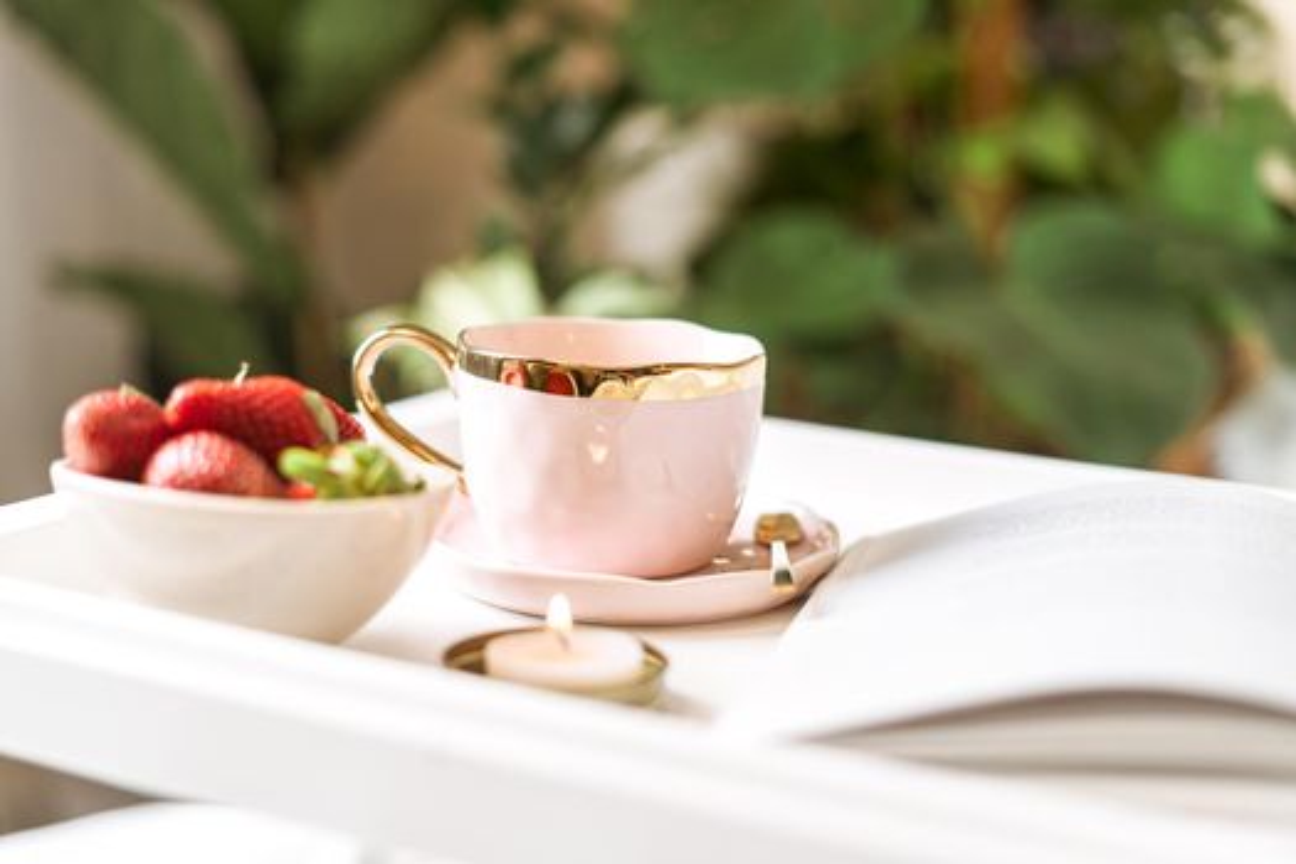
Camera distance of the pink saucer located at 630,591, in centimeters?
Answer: 82.4 centimeters
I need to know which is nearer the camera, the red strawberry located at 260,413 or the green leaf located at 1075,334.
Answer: The red strawberry
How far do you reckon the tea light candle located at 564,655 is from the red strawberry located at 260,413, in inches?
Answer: 4.5 inches
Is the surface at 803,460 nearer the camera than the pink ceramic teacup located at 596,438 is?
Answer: No
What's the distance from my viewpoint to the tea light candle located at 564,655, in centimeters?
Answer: 75.7 centimeters
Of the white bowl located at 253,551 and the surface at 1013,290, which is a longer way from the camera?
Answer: The surface at 1013,290
